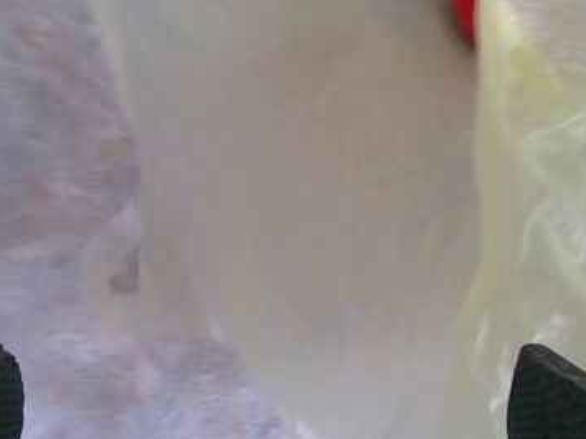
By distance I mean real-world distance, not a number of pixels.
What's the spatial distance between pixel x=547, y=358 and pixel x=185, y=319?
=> approximately 15.9 cm
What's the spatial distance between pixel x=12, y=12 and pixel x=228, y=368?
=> approximately 14.9 cm
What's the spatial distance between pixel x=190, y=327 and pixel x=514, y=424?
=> approximately 14.9 cm
